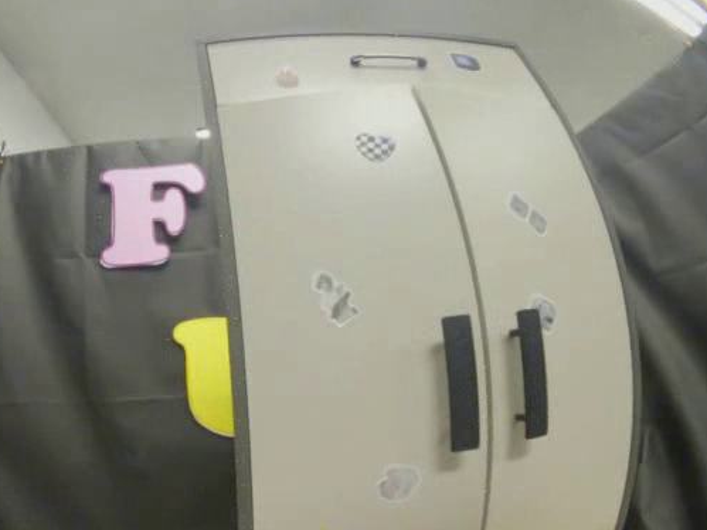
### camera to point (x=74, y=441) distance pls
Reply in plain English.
Approximately 844 mm.

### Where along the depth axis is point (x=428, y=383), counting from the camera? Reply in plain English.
The depth is 509 mm.

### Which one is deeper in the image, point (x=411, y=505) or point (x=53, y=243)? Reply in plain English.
point (x=53, y=243)

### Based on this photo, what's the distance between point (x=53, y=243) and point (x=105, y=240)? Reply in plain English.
I get 148 mm.

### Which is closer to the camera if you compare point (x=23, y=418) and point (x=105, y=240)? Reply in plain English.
Point (x=23, y=418), by the look of it.

